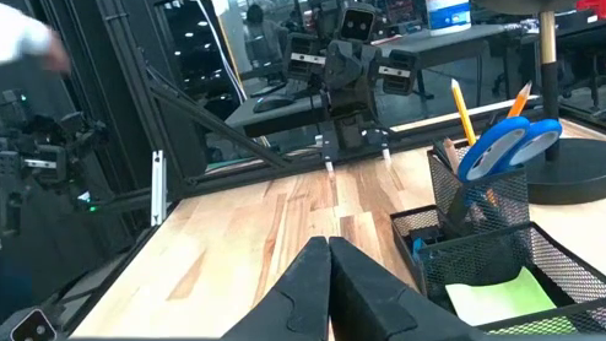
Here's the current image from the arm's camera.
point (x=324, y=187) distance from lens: 669 millimetres
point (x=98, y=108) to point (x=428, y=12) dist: 2069 millimetres
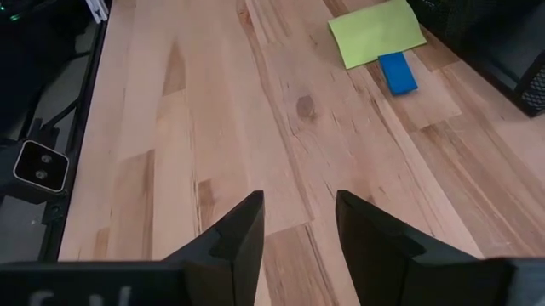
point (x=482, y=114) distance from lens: 204 millimetres
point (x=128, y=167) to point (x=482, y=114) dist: 311 millimetres
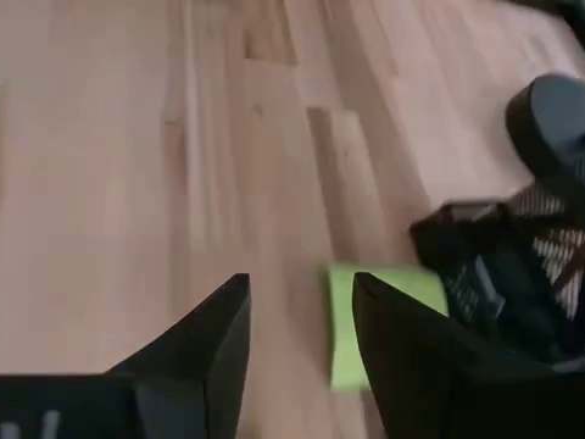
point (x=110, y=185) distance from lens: 214 millimetres
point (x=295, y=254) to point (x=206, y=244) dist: 53 millimetres
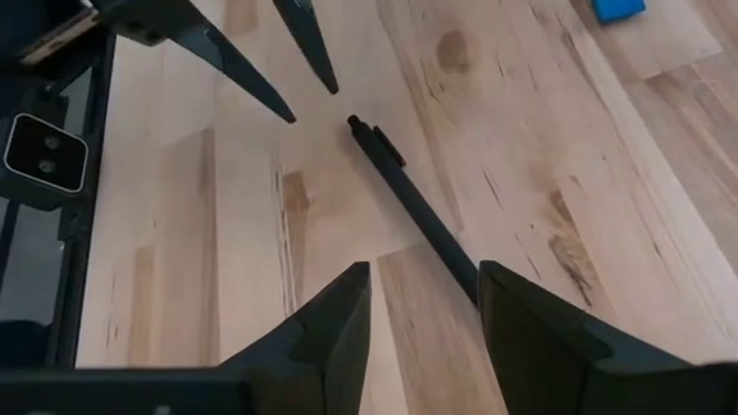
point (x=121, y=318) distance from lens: 238 millimetres
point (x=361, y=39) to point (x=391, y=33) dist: 19 millimetres
